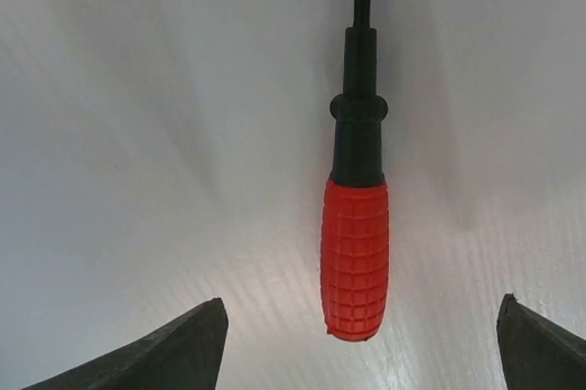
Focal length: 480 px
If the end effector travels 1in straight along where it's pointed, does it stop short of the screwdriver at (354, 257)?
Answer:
no
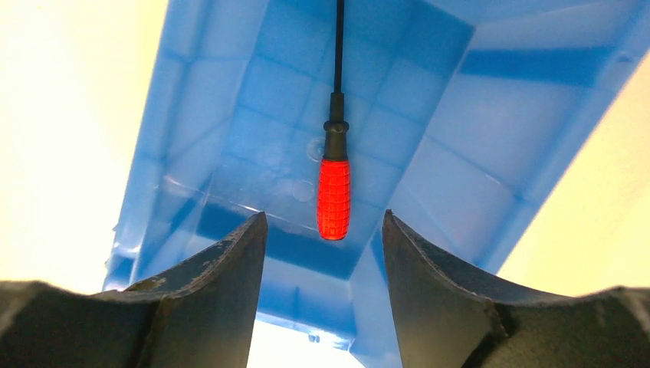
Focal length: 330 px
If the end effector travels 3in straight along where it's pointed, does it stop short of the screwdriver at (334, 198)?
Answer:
no
